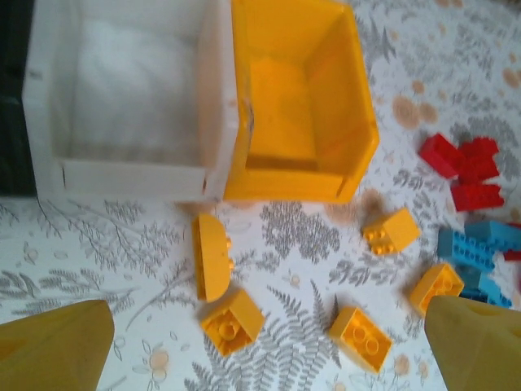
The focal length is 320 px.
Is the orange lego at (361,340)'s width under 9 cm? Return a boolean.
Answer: true
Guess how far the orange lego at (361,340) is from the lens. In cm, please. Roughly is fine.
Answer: I'd say 27 cm.
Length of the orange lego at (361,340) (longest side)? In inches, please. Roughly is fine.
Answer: Roughly 2 in at its longest.
